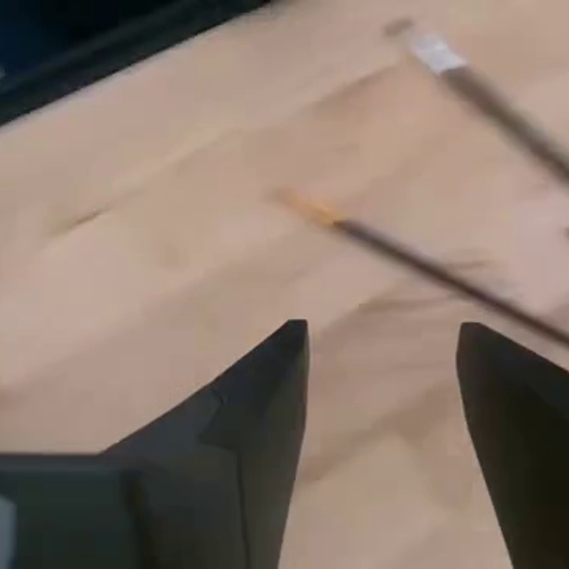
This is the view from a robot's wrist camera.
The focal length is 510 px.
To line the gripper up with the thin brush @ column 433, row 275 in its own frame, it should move 1.2 inches right and 0.8 inches down.
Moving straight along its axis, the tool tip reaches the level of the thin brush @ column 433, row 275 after 4.8 inches.
